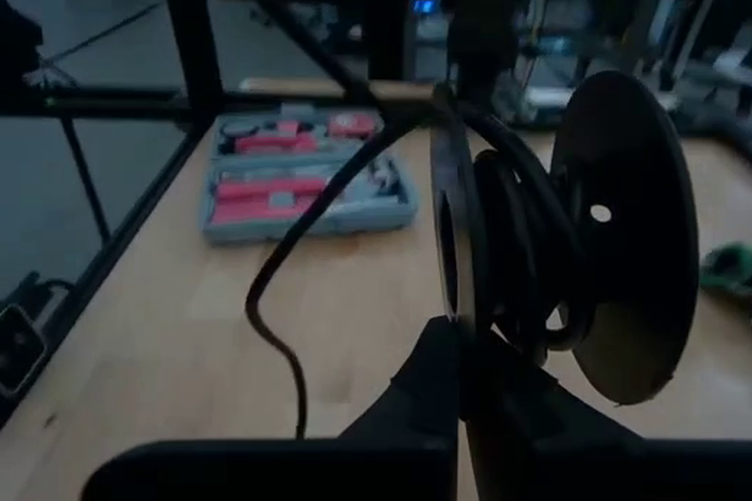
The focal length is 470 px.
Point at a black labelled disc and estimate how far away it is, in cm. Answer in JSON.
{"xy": [621, 178], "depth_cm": 9.8}
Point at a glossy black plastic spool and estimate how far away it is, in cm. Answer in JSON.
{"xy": [537, 259], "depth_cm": 9.9}
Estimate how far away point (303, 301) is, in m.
0.373
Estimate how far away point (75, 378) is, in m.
0.302
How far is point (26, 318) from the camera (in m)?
0.293
